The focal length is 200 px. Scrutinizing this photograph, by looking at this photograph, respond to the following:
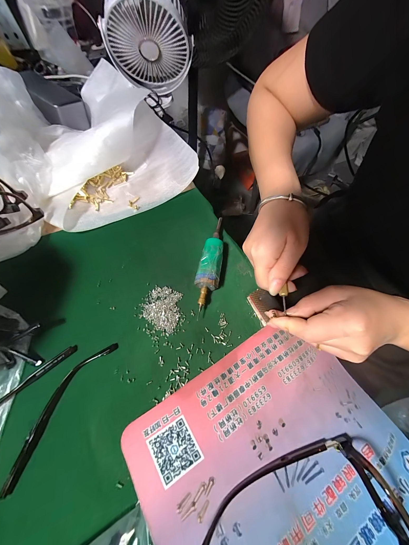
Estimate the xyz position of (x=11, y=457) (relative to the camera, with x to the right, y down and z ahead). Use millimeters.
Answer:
(-168, 162, 182)

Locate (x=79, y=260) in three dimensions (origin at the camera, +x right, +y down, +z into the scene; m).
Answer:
(-0.161, -0.017, 0.261)

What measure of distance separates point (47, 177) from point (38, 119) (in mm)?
108

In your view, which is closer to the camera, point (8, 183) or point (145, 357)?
point (145, 357)

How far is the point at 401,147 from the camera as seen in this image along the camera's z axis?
9.43 inches

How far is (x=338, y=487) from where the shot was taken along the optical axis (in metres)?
0.176

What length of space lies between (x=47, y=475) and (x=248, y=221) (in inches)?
51.02

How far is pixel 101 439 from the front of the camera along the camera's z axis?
0.191m

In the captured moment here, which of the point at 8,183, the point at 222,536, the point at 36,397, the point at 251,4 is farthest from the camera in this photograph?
the point at 251,4

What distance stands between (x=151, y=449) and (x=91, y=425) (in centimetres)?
6.3

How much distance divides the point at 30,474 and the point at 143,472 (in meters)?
0.097

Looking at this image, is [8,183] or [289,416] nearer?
[289,416]

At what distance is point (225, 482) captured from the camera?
0.573 feet

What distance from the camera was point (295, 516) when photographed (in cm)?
16.7

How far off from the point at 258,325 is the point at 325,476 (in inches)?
5.47

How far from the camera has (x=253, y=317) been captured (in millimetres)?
239

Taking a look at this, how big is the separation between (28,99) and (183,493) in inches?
21.43

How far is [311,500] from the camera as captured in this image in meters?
0.172

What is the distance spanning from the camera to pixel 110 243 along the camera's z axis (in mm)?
277

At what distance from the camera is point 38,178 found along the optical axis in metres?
0.281

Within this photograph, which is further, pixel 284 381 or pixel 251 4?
pixel 251 4

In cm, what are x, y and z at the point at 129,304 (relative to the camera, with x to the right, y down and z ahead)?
(-8.9, 3.8, 24.3)

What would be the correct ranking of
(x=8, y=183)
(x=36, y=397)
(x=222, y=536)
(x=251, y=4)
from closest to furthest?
(x=222, y=536) → (x=36, y=397) → (x=8, y=183) → (x=251, y=4)
